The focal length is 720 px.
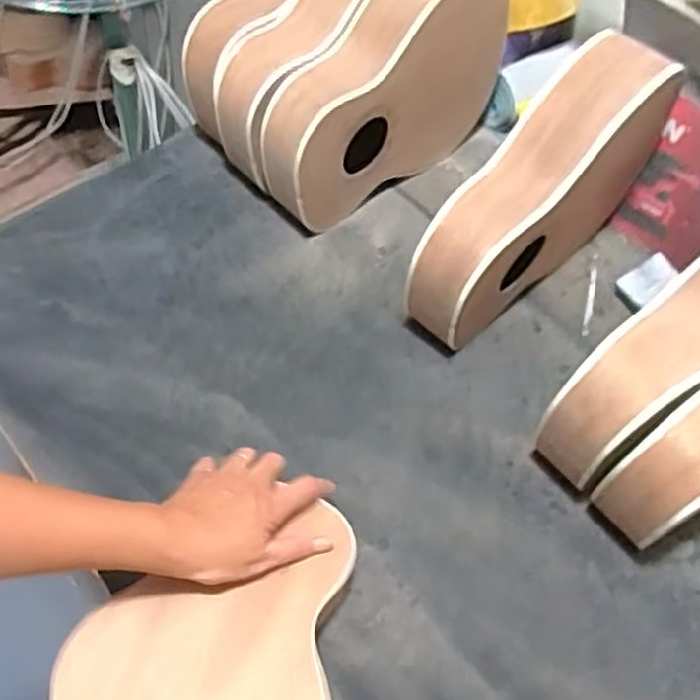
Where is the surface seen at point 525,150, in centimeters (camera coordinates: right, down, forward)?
(13.7, -15.4, 70.1)

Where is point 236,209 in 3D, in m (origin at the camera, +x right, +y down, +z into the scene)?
(-0.137, -0.150, 0.870)

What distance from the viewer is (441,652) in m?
0.583

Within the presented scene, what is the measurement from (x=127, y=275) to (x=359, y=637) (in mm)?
463

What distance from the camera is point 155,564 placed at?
0.466 metres

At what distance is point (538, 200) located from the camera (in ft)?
2.234

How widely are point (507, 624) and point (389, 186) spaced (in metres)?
0.507

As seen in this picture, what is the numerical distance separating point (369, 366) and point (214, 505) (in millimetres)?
281

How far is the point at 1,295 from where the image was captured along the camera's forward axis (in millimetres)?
765

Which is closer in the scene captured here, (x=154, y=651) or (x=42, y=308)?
(x=154, y=651)

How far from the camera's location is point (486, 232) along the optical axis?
0.672 metres

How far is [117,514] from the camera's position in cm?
45.4

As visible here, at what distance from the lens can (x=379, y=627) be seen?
59.1cm

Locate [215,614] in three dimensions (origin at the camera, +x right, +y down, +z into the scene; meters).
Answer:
(-0.100, 0.200, 0.506)

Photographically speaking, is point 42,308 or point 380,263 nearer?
point 42,308

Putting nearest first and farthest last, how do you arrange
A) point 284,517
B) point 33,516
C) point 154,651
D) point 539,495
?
point 33,516
point 154,651
point 284,517
point 539,495

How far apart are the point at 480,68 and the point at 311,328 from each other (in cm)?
31.7

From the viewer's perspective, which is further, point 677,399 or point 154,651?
point 677,399

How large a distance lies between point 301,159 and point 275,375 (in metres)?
0.206

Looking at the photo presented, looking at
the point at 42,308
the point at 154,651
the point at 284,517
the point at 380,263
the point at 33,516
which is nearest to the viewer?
the point at 33,516

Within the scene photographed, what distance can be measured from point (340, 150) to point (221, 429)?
30.0cm

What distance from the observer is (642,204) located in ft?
2.789

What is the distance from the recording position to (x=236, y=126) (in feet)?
2.618
